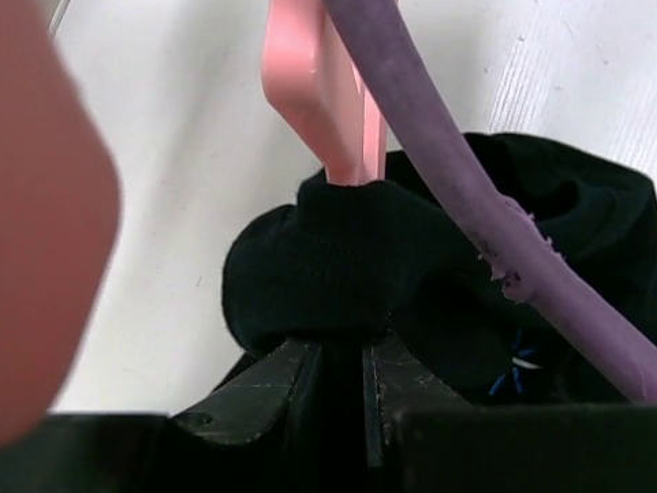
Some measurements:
I'm trying to tell which is farther from the camera, the surface at column 114, row 145 or the surface at column 303, row 312.
The surface at column 114, row 145.
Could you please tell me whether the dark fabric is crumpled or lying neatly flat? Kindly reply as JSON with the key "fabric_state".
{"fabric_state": "crumpled"}
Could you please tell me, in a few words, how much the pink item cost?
Sorry, the photo can't show that.
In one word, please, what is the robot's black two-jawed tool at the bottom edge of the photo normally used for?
Gripping
